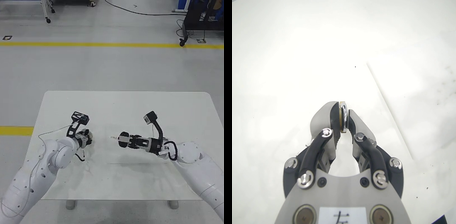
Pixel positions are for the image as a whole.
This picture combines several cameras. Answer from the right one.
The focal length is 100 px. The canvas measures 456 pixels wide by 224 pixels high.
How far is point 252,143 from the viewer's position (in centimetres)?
17.0

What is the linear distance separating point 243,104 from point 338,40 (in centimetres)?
20.8

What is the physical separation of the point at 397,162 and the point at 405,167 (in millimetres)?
139

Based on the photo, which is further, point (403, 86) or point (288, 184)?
point (403, 86)

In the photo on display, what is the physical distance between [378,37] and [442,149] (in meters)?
0.25

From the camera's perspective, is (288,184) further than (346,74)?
No

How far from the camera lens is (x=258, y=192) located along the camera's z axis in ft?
0.54

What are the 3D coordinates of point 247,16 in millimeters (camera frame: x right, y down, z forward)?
(-198, -196, 182)

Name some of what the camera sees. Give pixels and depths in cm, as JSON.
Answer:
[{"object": "padlock", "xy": [342, 117], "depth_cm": 11.5}]

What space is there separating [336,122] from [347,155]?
0.309 feet

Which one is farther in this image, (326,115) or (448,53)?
(448,53)

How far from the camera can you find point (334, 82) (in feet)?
0.59

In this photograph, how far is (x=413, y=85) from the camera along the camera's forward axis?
7.24 inches

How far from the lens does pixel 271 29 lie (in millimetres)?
182

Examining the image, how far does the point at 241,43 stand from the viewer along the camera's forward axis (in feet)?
0.58

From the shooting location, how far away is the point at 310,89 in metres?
0.18

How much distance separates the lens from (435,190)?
178 mm

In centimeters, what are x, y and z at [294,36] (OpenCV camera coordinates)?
(-9.2, -14.1, 18.3)
